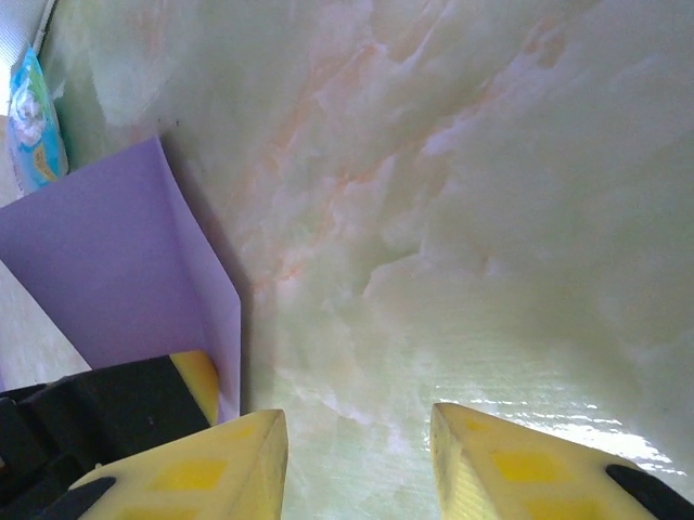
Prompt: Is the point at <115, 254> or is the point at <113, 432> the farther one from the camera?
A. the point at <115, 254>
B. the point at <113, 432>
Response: A

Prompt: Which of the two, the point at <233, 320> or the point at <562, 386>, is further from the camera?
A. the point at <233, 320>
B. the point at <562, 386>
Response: A

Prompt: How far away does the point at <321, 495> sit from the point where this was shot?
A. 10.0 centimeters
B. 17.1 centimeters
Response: B

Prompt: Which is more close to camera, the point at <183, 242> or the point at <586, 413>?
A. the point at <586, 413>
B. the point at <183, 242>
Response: A

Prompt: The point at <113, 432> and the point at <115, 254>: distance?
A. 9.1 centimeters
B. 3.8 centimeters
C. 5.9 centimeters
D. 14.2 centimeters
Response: A

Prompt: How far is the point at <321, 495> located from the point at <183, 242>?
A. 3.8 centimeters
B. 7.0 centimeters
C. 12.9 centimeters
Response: C

